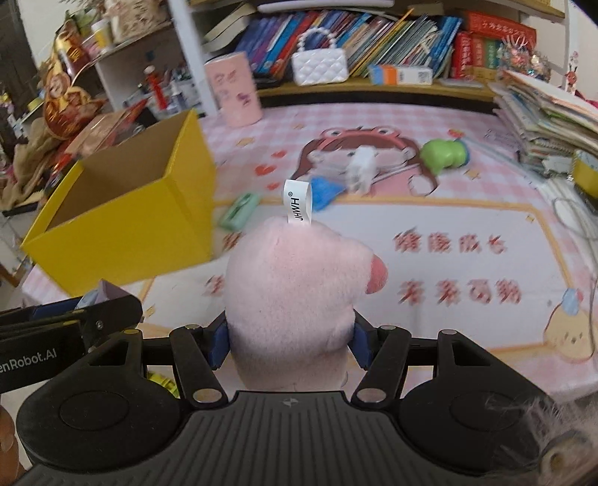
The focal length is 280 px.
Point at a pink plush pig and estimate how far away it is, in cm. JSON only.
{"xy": [295, 280], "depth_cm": 10.5}
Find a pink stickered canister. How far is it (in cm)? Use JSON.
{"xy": [229, 73], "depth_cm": 48.8}
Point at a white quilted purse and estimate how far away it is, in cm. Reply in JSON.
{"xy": [316, 66], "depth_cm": 55.7}
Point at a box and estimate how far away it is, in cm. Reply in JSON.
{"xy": [129, 215], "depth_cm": 25.1}
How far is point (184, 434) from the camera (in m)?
0.04
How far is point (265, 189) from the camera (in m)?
0.40
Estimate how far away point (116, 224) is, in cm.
25.5
